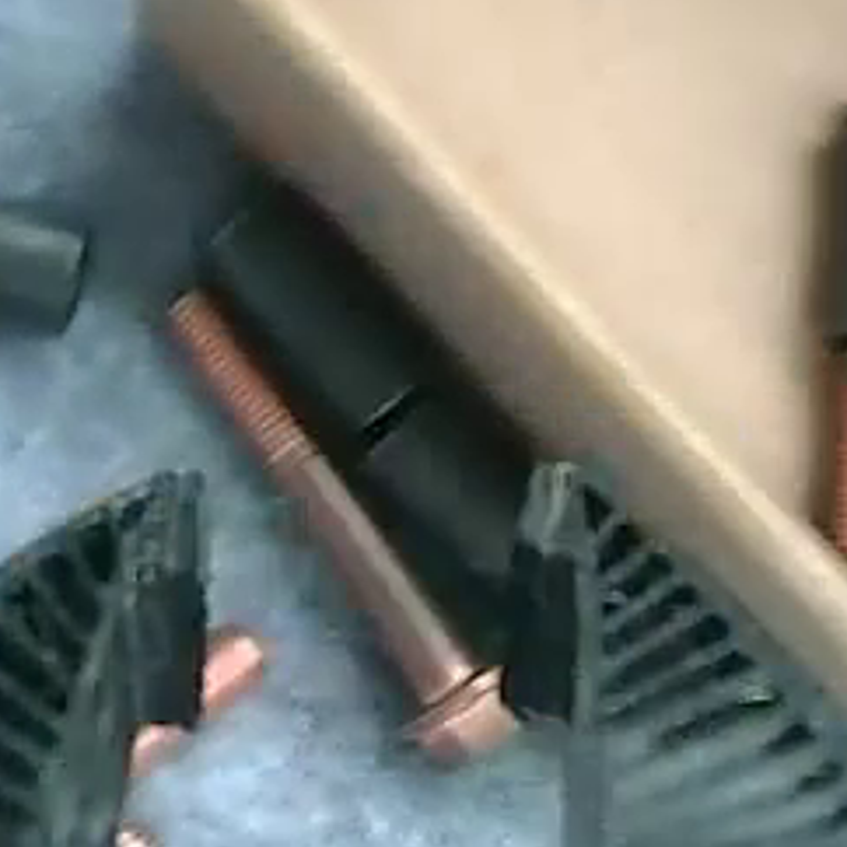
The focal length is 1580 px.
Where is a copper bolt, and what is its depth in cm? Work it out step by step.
Position in the image: (467, 722)
Endpoints: (250, 358), (481, 754)
Size in the image = √((481 - 250)² + (754 - 358)²) = 458 px
Actual size ≈ 6.1 cm
Distance = focal length × actual size / size in the image = 1580 × 6.1 / 458 = 21.0 cm
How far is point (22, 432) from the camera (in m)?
0.223
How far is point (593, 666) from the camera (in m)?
0.099
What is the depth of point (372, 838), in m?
0.214
